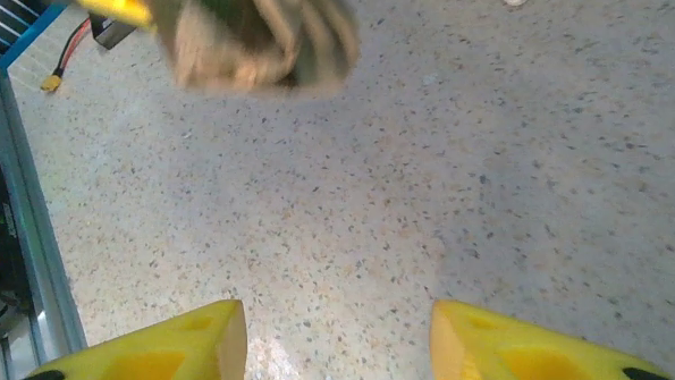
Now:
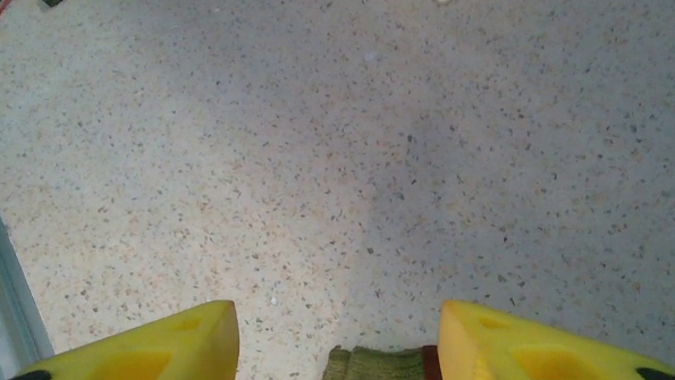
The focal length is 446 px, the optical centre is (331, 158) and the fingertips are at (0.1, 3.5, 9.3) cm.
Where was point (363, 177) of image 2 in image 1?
[427, 229]
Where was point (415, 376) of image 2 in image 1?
out of view
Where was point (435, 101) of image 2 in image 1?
[512, 131]
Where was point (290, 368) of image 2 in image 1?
out of view
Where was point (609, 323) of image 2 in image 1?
out of view
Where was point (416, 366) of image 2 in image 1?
out of view
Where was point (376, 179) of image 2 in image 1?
[443, 232]
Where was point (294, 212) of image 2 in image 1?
[349, 272]
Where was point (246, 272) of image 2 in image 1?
[297, 343]
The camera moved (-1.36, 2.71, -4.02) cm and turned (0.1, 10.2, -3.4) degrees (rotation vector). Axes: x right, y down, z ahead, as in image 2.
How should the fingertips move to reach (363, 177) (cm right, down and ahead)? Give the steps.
Same point in image 1: (427, 229)
Lens distortion: small
Corrected for the turn = (427, 229) rotated by (-0.1, -10.2, 3.4) degrees = (342, 231)
Shift in y = 231 - 177 = 54 px
Pixels from centre = 231 - 158 = 73 px
Depth = (focal length * move down - pixels from centre * move ahead) / shift = (446 * 2.71 - 73 * (-4.02)) / 54 = (1208.66 - (-293.46)) / 54 = 1502.12 / 54 = 27.8 cm
Right of the camera = (x - centre x) * depth / focal length = (363 - 331) * 27.8 / 446 = 2.0 cm
Down from the camera = (y - centre y) * depth / focal length = (177 - 158) * 27.8 / 446 = 1.2 cm
Offset = (right, down, depth) - fingertips = (2.0, 1.2, 27.8) - (0.1, 3.5, 9.3) = (1.9, -2.3, 18.5) cm
Would the fingertips close on that exact spot? no
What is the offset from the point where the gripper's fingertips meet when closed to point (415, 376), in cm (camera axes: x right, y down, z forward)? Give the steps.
Same point in image 1: out of view, so can't triangulate
Depth ≈ 20.9 cm
Right of the camera = (x - centre x) * depth / focal length = (415 - 331) * 20.9 / 446 = 3.9 cm
Down from the camera = (y - centre y) * depth / focal length = (376 - 158) * 20.9 / 446 = 10.2 cm
Offset = (right, down, depth) - fingertips = (3.9, 10.2, 20.9) - (0.1, 3.5, 9.3) = (3.8, 6.7, 11.6) cm
Would the fingertips close on that exact spot? no
